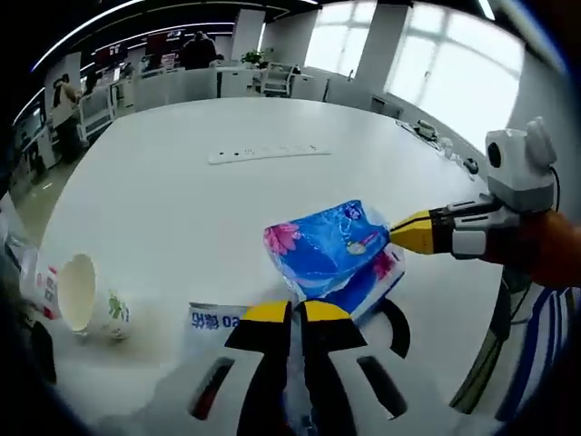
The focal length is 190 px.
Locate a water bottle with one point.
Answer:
(34, 283)

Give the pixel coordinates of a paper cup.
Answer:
(86, 292)

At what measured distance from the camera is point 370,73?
83.37 inches

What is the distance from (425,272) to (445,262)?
77 mm

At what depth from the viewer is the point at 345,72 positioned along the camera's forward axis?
8.533 ft

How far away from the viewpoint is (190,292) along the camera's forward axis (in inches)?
6.89

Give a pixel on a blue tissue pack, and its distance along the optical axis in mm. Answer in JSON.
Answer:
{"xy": [322, 254], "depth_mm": 144}

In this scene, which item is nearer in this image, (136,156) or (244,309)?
(244,309)

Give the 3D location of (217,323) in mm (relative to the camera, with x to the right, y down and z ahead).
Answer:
(-74, 101, 148)

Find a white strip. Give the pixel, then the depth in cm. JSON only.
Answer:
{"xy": [263, 153], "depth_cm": 40.0}

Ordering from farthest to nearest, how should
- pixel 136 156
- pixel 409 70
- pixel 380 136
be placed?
pixel 409 70, pixel 380 136, pixel 136 156

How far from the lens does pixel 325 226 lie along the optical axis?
0.164 m

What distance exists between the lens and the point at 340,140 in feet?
1.817

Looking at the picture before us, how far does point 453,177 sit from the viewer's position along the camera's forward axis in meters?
0.667

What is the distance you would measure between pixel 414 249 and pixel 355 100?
1590 mm

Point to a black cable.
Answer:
(396, 331)

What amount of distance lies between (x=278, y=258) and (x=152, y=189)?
281 mm

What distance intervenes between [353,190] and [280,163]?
15.7cm

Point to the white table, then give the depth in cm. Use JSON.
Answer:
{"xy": [209, 200], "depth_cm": 27.5}

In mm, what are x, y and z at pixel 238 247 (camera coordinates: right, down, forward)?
(-72, 39, 230)

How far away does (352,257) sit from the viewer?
149 millimetres

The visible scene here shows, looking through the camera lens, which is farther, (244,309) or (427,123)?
(427,123)

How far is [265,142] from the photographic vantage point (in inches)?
17.39
